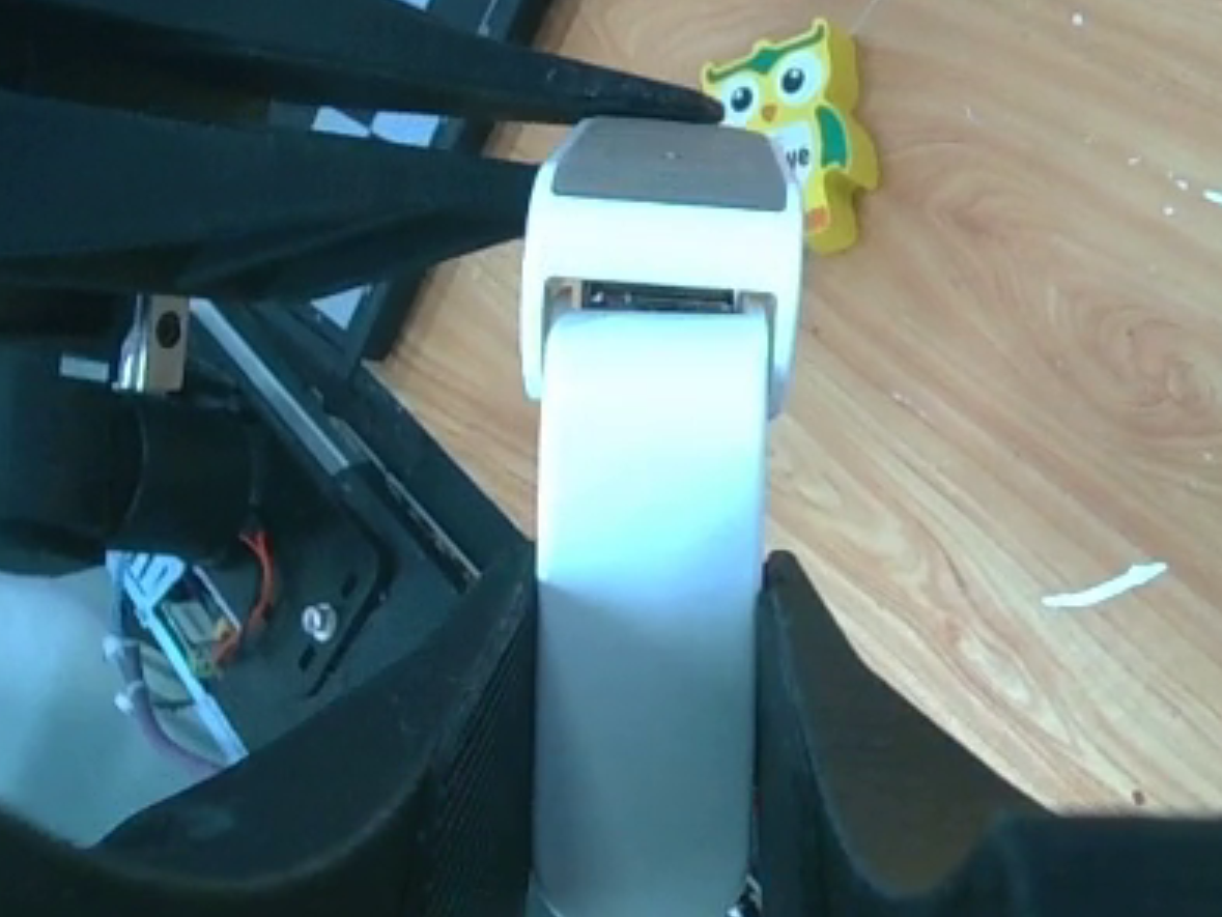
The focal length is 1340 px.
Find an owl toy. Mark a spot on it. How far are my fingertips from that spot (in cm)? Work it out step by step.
Where the fingertips would meet: at (656, 576), depth ≈ 14.9 cm
Owl toy: at (791, 88), depth ≈ 41.4 cm
Ahead = object depth - fingertip depth = 41.4 - 14.9 = 26.5 cm
Right of the fingertips ≈ 3.1 cm
Down from the fingertips ≈ -11.6 cm
Total distance = √(ahead² + right² + down²) = √(26.5² + 3.1² + (-11.6)²) = 29.1 cm
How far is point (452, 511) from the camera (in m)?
0.497
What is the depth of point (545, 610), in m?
0.127
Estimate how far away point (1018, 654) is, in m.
0.362
